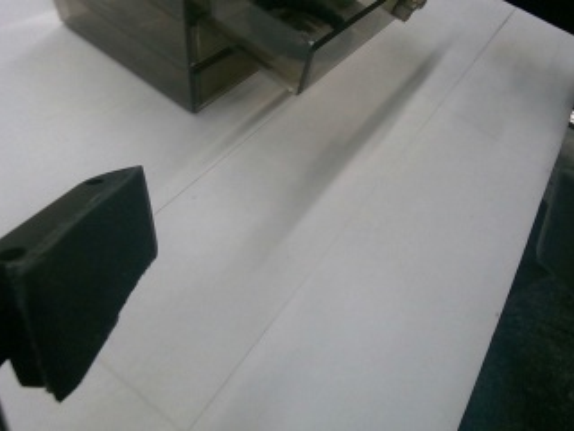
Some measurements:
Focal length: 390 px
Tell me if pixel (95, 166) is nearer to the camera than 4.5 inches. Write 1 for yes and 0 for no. 0
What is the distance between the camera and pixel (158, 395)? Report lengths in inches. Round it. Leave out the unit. 7
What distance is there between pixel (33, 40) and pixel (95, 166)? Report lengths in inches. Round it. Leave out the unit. 5
